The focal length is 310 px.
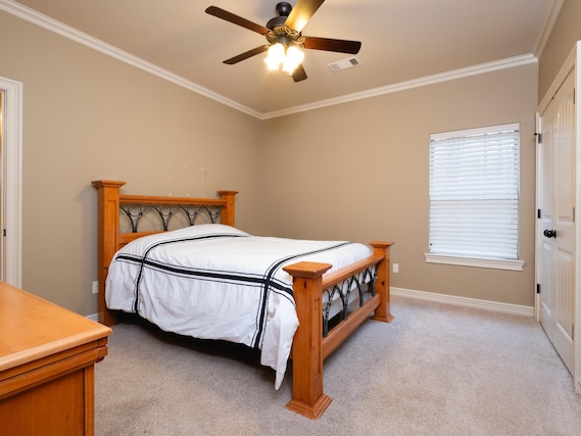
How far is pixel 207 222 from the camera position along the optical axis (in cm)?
412

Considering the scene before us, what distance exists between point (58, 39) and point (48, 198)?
54.6 inches

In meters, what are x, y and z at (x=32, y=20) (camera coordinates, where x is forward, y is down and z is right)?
(2.58, -1.60, -2.10)

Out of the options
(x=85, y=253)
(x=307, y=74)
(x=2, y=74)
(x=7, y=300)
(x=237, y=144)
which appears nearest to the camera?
(x=7, y=300)

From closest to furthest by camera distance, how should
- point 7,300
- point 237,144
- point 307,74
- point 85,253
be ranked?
1. point 7,300
2. point 85,253
3. point 307,74
4. point 237,144

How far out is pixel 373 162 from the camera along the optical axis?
400 cm

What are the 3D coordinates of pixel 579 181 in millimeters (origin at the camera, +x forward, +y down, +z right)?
(1777, -219, 1717)

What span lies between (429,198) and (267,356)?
9.19 feet

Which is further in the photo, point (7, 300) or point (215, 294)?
point (215, 294)

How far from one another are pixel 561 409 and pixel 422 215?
232 centimetres

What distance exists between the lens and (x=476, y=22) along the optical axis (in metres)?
2.56

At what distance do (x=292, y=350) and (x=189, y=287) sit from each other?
35.2 inches

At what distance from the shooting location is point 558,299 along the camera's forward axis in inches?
90.0

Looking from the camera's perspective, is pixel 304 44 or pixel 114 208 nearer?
pixel 304 44

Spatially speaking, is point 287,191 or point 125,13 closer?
point 125,13

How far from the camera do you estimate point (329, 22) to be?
259 centimetres

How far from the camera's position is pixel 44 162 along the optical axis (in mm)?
2663

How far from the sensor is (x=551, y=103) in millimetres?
2485

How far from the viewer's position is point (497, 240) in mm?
3279

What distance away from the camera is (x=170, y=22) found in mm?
2673

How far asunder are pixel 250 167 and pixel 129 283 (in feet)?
8.70

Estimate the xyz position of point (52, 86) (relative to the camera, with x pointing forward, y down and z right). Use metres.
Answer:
(2.71, -1.13, -2.03)

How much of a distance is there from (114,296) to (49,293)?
0.54 m
